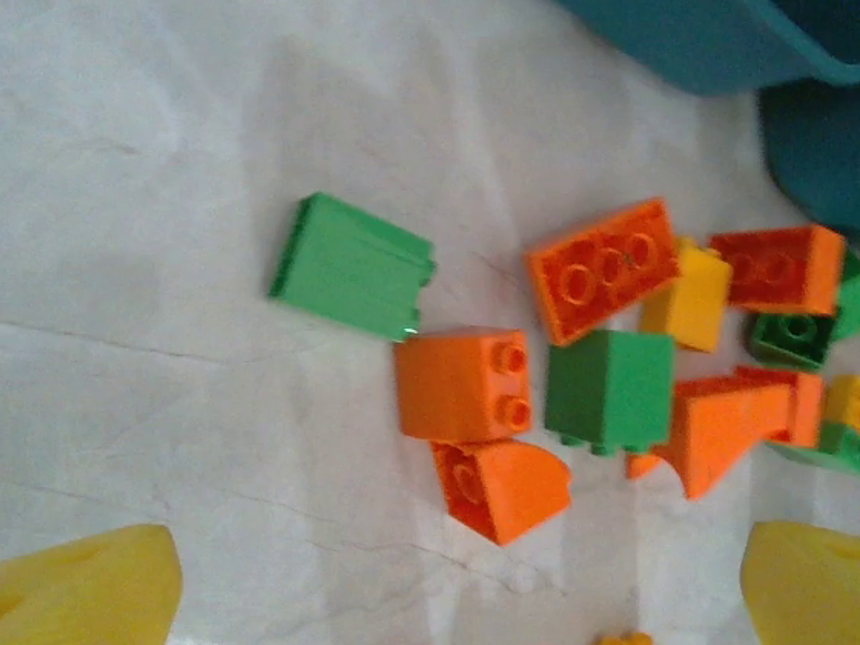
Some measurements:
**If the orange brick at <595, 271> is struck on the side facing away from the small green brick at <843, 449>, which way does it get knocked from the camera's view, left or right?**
right

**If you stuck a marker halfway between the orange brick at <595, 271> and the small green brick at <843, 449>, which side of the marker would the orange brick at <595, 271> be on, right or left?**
left

